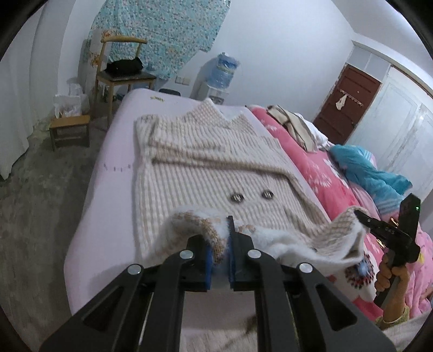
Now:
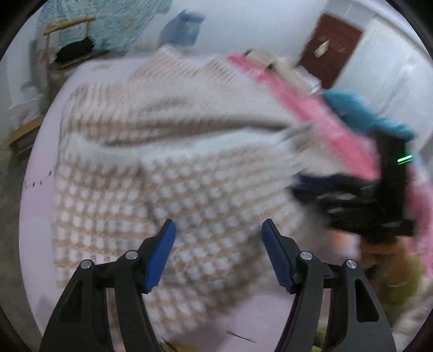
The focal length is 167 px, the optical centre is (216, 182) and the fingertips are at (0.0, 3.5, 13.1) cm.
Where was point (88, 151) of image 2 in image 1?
[162, 163]
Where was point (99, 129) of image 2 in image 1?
[169, 151]
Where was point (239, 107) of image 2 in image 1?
[257, 156]
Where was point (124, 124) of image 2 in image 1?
[185, 153]
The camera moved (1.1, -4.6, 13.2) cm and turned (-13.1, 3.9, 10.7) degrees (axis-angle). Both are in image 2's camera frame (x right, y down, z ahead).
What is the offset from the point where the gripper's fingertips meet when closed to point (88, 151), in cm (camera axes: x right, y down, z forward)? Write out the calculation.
Same point in image 1: (162, 163)
Lens distortion: too large to triangulate
Estimated depth ≈ 13.4 cm
Right of the camera ≈ -13.3 cm
Down from the camera ≈ -3.2 cm
Offset = (right, down, depth) - fingertips = (-13.3, -3.2, 13.4) - (0.0, 3.5, 13.1) = (-13.3, -6.7, 0.3) cm
Between the fingers? no
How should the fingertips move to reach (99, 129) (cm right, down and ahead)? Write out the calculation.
Same point in image 1: (169, 151)
Lens distortion: too large to triangulate
Estimated depth ≈ 15.5 cm
Right of the camera ≈ -13.9 cm
Down from the camera ≈ -6.3 cm
Offset = (right, down, depth) - fingertips = (-13.9, -6.3, 15.5) - (0.0, 3.5, 13.1) = (-13.9, -9.8, 2.4) cm
Between the fingers? no
